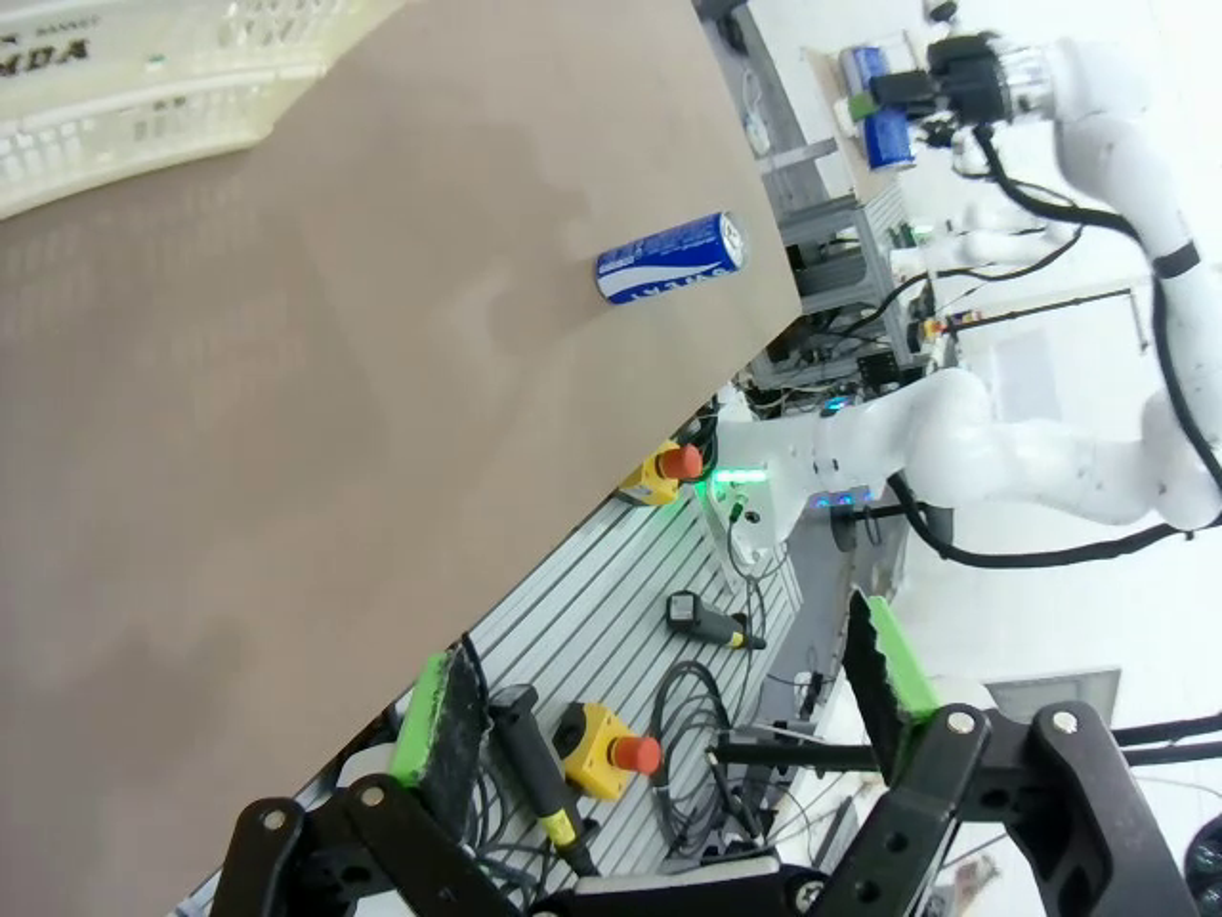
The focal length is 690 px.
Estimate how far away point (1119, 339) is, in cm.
286.7
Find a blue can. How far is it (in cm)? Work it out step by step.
Pixel: (701, 249)
Endpoints: (661, 233), (679, 288)
Size in pixels = √((679 - 661)² + (288 - 233)²) = 58 px
True size ≈ 5.0 cm
Distance from the camera = focal length × true size / size in pixels = 690 × 5.0 / 58 = 59.5 cm
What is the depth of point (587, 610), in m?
0.76
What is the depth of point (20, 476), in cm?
23.1
